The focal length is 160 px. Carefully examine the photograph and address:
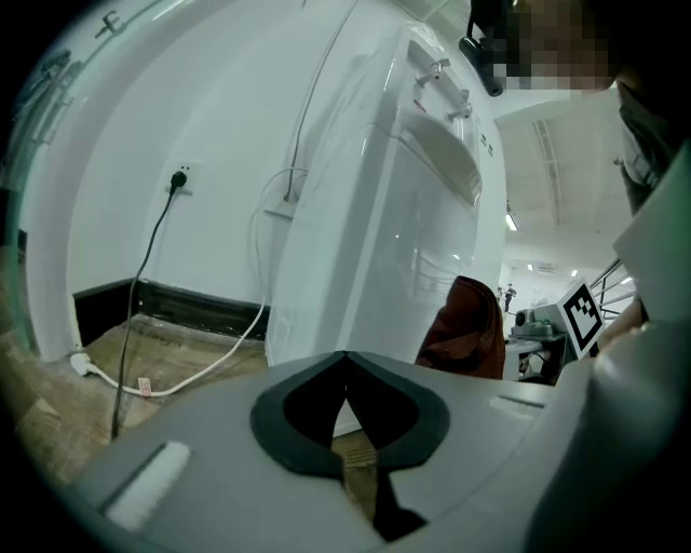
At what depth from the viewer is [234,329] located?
36.6 centimetres

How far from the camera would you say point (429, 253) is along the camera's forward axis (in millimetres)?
194

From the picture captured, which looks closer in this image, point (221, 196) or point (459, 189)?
point (459, 189)

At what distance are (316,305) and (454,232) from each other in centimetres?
22.8

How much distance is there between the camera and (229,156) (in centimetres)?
31.1

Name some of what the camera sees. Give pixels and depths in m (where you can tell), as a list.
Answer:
- dispenser (367,238): 0.143 m
- wall socket (192,176)
- black skirting (162,302)
- white power cable (198,376)
- black cable (132,298)

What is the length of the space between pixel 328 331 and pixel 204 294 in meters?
0.387

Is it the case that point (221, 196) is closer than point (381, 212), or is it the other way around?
point (381, 212)

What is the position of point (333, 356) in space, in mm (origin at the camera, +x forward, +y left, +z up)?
(99, 7, -54)

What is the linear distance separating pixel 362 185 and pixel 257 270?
1.145 feet

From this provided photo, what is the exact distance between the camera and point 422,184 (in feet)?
0.553

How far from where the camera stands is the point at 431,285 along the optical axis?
0.690 ft

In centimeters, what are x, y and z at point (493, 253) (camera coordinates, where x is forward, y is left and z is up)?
(31.5, -36.7, 4.9)

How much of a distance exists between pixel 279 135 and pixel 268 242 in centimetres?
30.0

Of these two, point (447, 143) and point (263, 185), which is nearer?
point (447, 143)

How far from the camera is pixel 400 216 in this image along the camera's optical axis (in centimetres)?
15.8

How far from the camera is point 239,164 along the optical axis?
1.067ft

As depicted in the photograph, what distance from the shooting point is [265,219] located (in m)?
0.374
